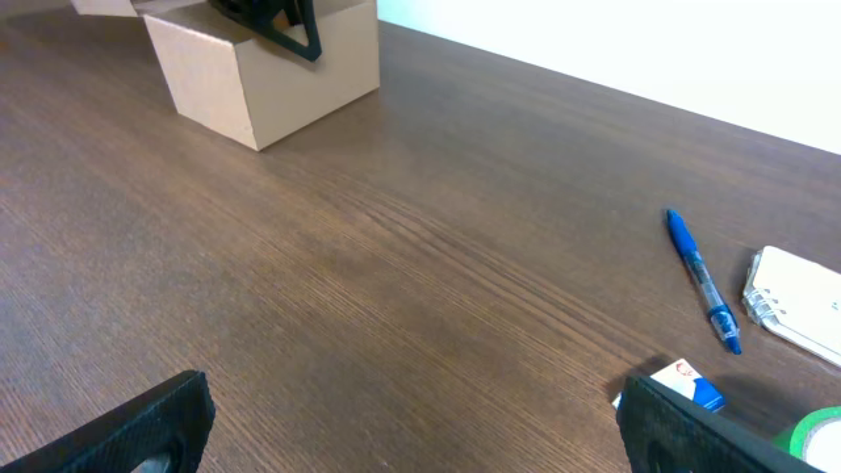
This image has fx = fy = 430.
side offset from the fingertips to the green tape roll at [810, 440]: Right by 0.17 m
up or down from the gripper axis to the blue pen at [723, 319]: Down
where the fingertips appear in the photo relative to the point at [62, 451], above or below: Above
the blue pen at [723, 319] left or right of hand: Right
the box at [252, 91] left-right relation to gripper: Left
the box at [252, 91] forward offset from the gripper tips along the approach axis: 0.33 m
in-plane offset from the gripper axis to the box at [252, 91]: Left by 0.15 m, up by 0.03 m
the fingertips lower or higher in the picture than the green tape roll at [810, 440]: Higher
